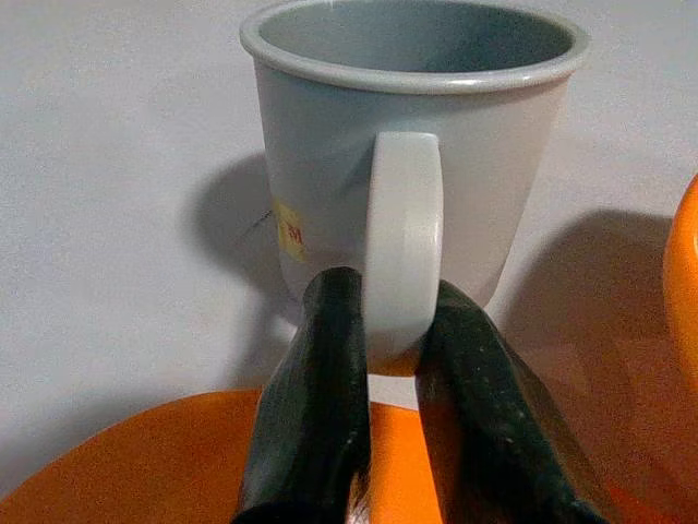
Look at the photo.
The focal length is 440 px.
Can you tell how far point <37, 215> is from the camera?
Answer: about 6.6 inches
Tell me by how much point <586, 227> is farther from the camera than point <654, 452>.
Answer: about 2.2 inches
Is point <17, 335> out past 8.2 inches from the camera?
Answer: nope
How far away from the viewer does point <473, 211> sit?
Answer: about 4.5 inches
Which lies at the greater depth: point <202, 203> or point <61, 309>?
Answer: point <202, 203>
